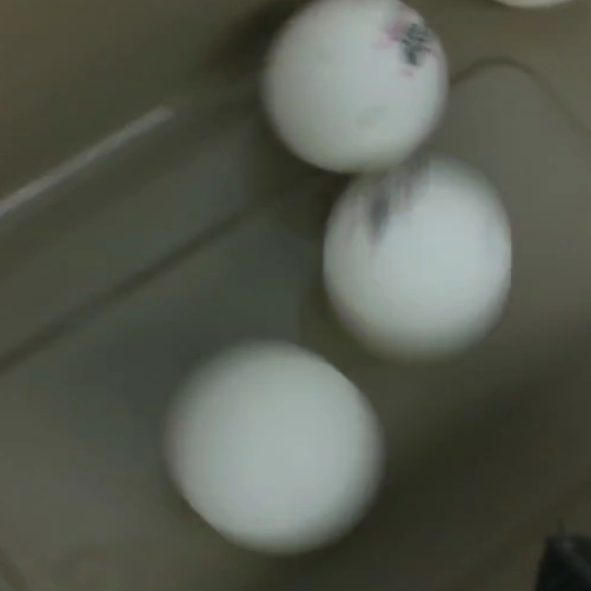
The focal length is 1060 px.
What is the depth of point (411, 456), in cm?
23.7
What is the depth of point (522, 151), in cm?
27.1
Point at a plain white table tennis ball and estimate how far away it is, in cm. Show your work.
Pixel: (356, 71)
Opposite edges: (289, 148), (421, 16)
Size in pixels = √((421 - 289)² + (148 - 16)²) = 187 px
Actual size ≈ 4.1 cm
Distance = focal length · actual size / size in pixels = 1060 · 4.1 / 187 = 23.2 cm
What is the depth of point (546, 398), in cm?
24.6
